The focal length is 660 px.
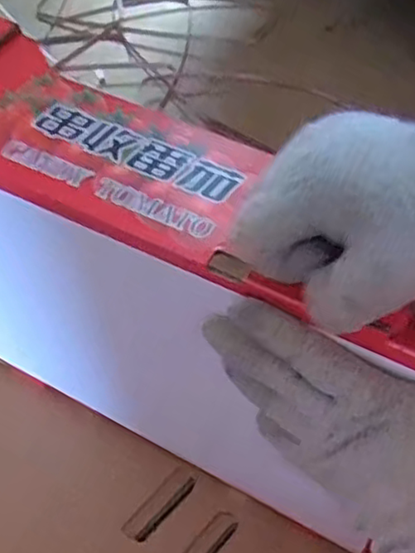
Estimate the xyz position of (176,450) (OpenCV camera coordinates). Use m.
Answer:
(-0.025, 0.143, 0.531)

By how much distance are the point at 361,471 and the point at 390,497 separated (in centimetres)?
1.8

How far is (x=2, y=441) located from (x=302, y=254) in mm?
398

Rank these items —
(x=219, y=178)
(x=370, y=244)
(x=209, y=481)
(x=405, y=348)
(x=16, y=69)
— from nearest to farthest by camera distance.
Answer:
(x=370, y=244)
(x=405, y=348)
(x=219, y=178)
(x=16, y=69)
(x=209, y=481)

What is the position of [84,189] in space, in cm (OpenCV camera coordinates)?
(-6.0, -4.2, 33.2)

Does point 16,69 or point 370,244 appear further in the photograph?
point 16,69

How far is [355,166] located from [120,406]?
33.9cm

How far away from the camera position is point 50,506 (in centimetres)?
52.8

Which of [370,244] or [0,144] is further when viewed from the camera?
[0,144]

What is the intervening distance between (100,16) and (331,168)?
3.575 ft

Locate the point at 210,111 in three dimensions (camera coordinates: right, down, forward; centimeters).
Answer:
(0.7, -26.6, 111.5)

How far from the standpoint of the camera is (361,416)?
0.27 m

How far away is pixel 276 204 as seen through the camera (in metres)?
0.25

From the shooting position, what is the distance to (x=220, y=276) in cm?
30.4

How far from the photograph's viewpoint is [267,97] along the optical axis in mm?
1123

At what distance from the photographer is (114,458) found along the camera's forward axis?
0.54m

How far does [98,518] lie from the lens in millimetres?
520

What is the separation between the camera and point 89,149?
0.35 metres

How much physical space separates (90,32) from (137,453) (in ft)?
2.94

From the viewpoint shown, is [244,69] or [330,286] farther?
[244,69]

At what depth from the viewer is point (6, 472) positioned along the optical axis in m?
0.55

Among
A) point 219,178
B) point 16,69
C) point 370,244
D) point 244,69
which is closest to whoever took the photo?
point 370,244

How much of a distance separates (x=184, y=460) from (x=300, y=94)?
2.498 ft
